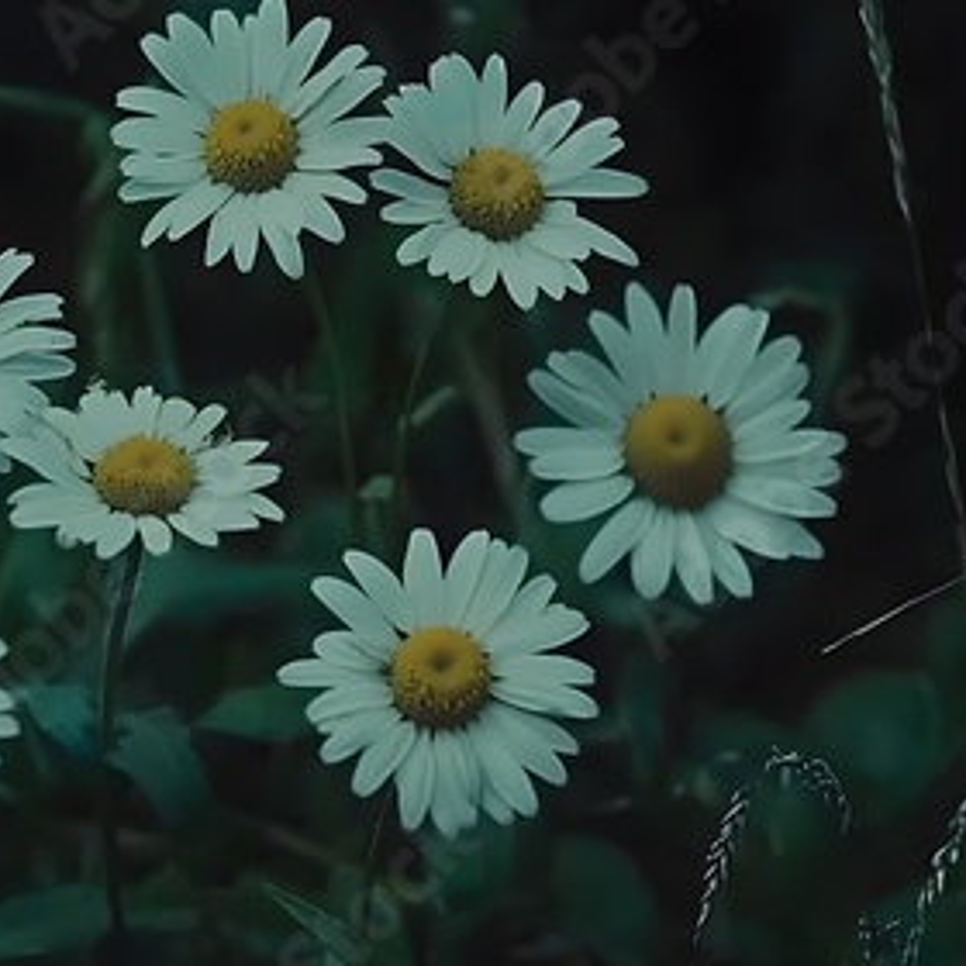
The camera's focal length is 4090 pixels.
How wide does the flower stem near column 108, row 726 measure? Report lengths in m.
About 0.002 m across.

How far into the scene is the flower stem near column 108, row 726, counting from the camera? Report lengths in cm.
Estimated at 62.3 cm.

